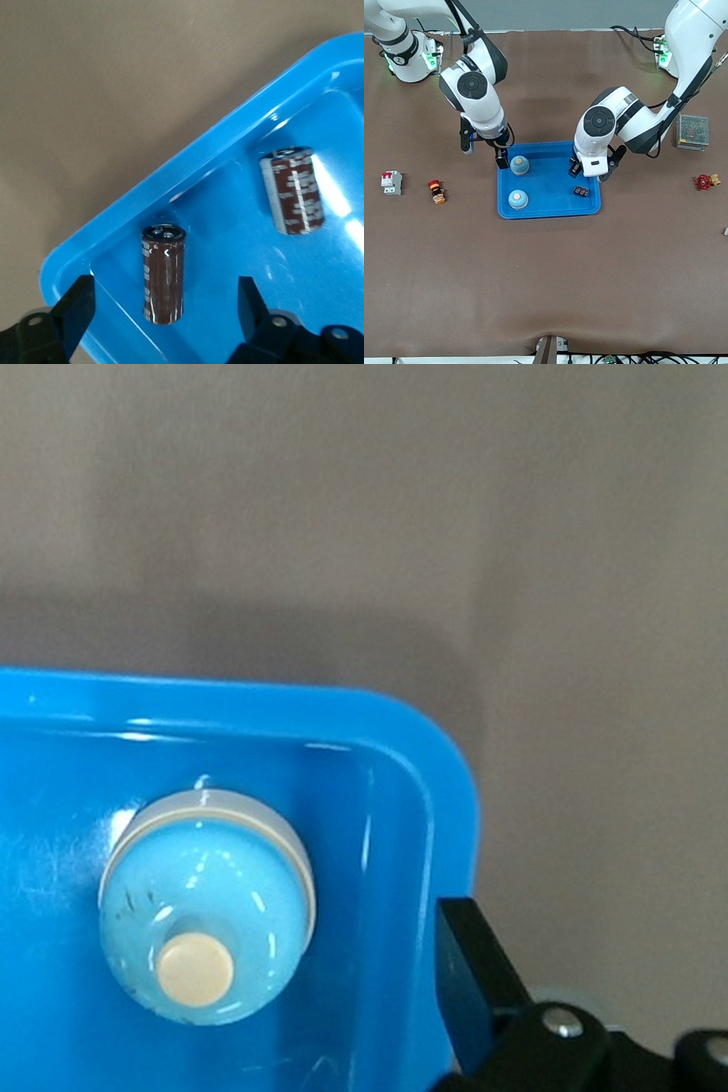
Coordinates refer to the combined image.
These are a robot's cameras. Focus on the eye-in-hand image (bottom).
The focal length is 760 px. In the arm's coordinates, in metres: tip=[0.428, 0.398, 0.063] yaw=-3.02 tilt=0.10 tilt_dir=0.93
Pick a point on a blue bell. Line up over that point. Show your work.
Blue bell: at (203, 908)
Going straight down, the gripper lands at: (228, 838)
Gap right in the image: about -0.006 m
Gap up in the image: about -0.013 m
Image right, in the arm's axes = (cos(yaw), sin(yaw)) = (cos(-3.02), sin(-3.02)) = (-0.993, -0.121)
Image up, in the arm's axes = (-sin(yaw), cos(yaw)) = (0.121, -0.993)
Move = gap right * image right + gap up * image up = -0.006 * (-0.993, -0.121) + (-0.013) * (0.121, -0.993) = (0.004, 0.014) m
Goal = tip + move = (0.428, 0.398) + (0.004, 0.014) = (0.432, 0.412) m
Length of the move = sqrt(0.004^2 + 0.014^2) = 0.015 m
Lined up before moving (within 0.02 m)? 0.015 < 0.02, so yes
